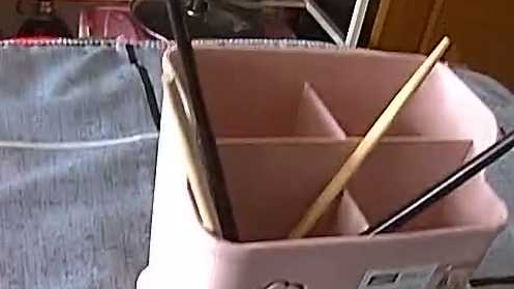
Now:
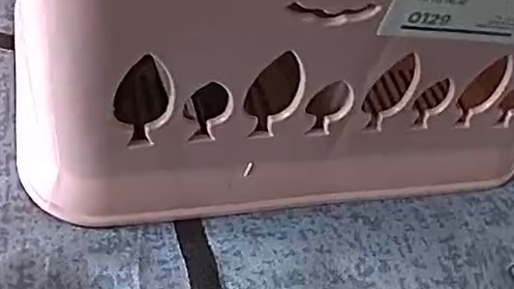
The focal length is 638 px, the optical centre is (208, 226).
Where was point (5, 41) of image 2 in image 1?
out of view
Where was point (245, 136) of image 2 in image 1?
out of view
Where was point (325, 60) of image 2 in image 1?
out of view
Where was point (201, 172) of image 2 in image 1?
out of view
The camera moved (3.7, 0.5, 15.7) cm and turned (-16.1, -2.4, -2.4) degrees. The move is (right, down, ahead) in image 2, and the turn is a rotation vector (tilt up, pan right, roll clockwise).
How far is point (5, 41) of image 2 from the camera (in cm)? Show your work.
Match in image 1: out of view, so can't triangulate
Depth ≈ 17.4 cm
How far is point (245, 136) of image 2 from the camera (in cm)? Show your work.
Match in image 1: out of view, so can't triangulate
Depth ≈ 14.1 cm
